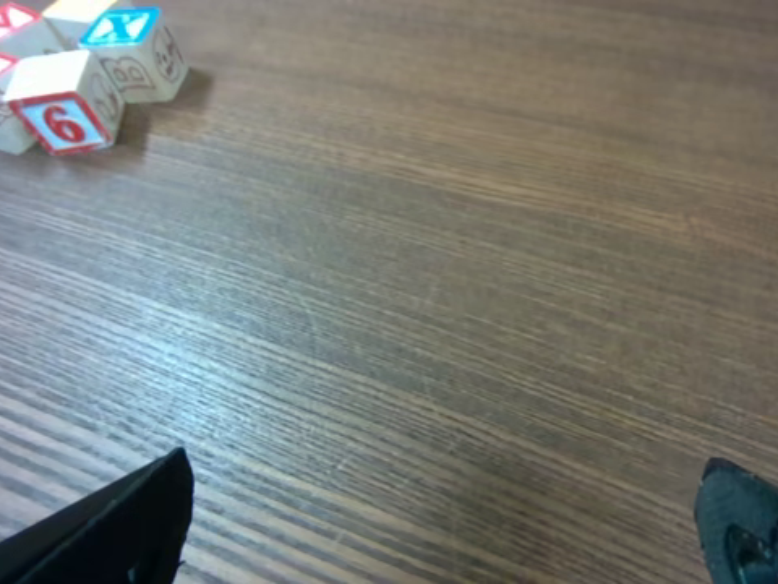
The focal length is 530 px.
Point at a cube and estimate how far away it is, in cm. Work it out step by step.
Location: (64, 98)
Opposite edges: (31, 132), (103, 72)
Size in pixels = sqrt((103 - 31)**2 + (132 - 72)**2) = 94 px
Actual size ~ 3.9 cm
Depth = focal length * actual size / size in pixels = 530 * 3.9 / 94 = 22.0 cm
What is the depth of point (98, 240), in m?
0.202
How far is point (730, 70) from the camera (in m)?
0.235
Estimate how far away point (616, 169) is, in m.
0.205
